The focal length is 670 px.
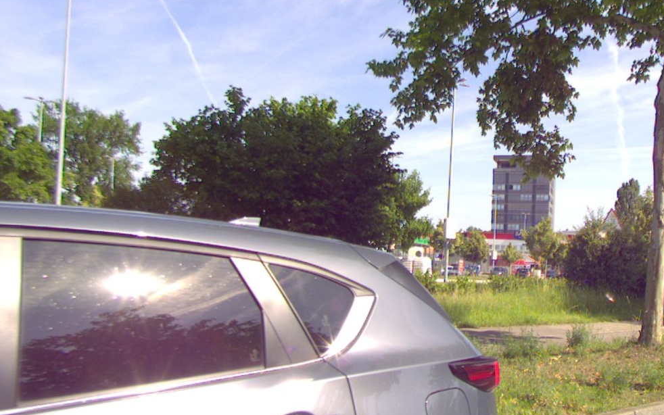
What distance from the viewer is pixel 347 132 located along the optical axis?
16290 millimetres

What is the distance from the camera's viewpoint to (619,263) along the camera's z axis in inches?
874

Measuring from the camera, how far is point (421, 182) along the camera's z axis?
4232cm

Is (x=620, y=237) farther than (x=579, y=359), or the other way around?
(x=620, y=237)

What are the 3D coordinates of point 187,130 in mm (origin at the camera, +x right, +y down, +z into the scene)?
(-2851, -1475, 14477)

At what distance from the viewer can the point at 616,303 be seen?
21.2 metres

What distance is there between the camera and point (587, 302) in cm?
2037

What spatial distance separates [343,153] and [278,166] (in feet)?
4.85

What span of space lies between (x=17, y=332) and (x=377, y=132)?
13.8 meters

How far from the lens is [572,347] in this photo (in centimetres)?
1128

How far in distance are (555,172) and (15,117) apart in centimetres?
2768

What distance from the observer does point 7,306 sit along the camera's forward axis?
1.88 m

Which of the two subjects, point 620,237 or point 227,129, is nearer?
point 227,129

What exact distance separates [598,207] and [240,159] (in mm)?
15115

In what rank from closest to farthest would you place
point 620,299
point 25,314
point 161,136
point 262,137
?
point 25,314
point 262,137
point 161,136
point 620,299

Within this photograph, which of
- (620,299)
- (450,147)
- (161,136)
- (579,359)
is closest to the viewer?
(579,359)

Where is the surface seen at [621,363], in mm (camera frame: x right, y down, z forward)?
(4215, 2179, 9145)

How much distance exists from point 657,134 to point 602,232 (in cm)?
1345

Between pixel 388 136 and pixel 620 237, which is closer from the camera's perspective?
pixel 388 136

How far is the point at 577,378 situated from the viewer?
8.03 metres

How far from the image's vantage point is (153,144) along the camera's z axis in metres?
14.6

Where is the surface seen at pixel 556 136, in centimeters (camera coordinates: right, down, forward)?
(470, -144, 1370)

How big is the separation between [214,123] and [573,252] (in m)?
14.3
